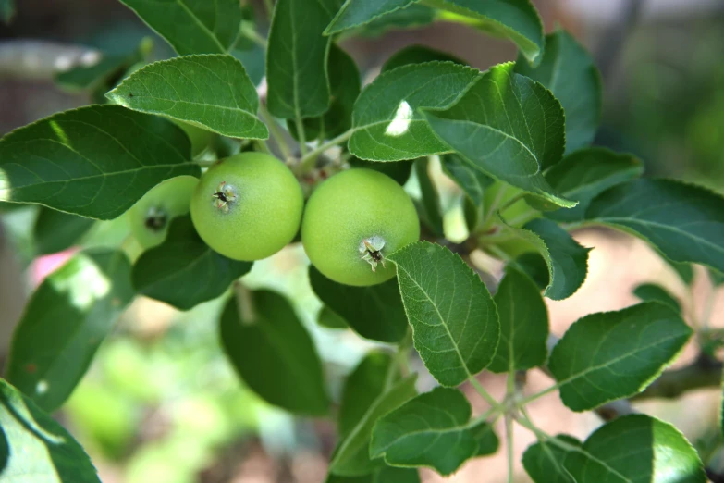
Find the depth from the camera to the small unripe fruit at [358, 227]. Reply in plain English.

From where the picture was taken, the small unripe fruit at [358, 227] is about 29.6 centimeters away.

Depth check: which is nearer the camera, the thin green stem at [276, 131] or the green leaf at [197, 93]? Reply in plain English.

Comparing how far the thin green stem at [276, 131] and the green leaf at [197, 93] are from the camera, the nearer is the green leaf.

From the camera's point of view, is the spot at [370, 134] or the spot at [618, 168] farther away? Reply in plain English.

Of the spot at [618, 168] and the spot at [370, 134], the more remote from the camera is the spot at [618, 168].

